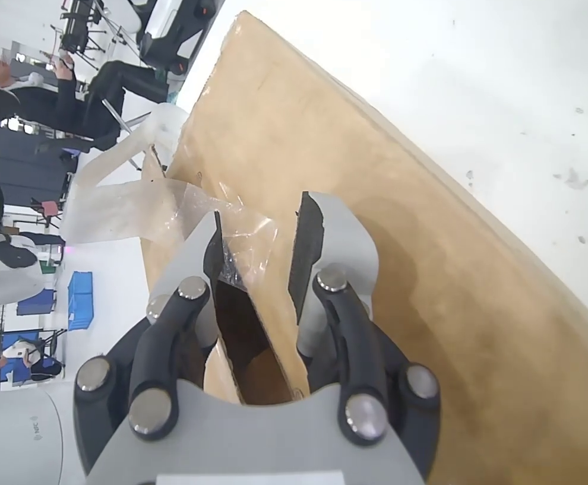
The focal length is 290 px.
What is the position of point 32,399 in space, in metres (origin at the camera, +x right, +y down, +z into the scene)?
(-0.439, 0.267, 0.427)

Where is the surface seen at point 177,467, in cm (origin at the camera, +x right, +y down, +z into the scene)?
(-2.1, 4.0, 5.0)

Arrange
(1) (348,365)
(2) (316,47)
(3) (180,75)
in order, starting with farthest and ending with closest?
(3) (180,75)
(2) (316,47)
(1) (348,365)

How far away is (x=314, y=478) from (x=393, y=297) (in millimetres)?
74

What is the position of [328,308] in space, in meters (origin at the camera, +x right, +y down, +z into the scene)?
(0.008, 0.018, 0.078)

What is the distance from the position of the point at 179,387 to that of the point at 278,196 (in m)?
0.10

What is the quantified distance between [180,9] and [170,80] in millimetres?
475

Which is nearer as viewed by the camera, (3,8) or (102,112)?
(102,112)

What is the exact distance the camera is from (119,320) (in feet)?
7.78

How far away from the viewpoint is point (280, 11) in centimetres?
39.9

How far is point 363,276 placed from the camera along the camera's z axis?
0.09 m

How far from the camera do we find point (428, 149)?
25.7 centimetres

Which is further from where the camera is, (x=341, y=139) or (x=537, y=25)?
(x=537, y=25)

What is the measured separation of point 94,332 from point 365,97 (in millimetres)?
3501

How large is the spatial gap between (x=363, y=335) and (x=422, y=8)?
1.073 ft

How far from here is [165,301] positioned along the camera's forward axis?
8.3cm

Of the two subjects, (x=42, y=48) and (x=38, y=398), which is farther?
(x=42, y=48)

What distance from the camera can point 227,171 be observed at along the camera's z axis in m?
0.18

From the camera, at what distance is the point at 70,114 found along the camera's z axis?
4.816 feet

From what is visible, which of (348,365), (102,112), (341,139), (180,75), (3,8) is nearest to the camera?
(348,365)

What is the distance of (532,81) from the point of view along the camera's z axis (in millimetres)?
204

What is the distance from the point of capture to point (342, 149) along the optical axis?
0.13 m

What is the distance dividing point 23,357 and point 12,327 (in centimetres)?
125.3
